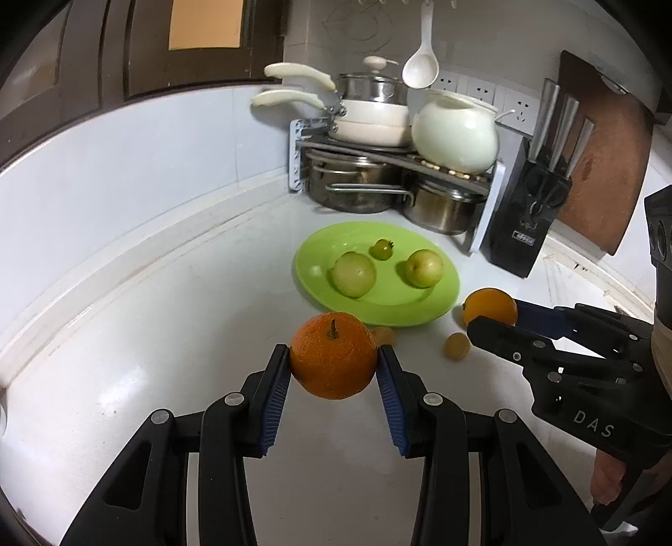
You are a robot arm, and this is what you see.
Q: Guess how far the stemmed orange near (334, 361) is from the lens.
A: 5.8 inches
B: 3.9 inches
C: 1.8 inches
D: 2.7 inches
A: B
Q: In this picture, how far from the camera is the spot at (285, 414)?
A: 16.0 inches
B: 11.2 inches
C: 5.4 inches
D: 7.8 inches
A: D
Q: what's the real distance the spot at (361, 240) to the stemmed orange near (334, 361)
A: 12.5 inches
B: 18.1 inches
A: A
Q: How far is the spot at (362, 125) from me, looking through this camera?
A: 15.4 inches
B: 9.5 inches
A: A
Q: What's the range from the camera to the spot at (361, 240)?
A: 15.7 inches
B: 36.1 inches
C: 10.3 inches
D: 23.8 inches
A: A
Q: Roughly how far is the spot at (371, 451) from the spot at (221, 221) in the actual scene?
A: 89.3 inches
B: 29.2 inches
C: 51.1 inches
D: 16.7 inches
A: D
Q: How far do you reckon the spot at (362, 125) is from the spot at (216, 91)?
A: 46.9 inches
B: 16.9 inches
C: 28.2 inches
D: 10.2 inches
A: D
